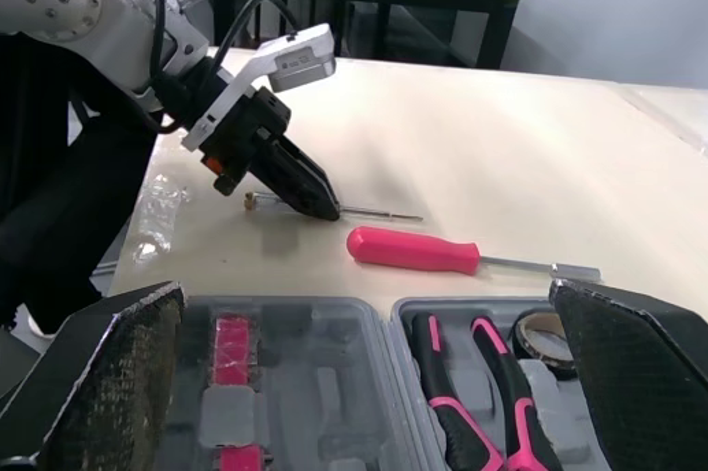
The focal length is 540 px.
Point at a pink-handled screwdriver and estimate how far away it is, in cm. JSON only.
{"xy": [370, 245], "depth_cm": 34.0}
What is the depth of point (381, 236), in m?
0.342
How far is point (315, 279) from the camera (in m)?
0.332
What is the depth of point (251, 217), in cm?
38.1
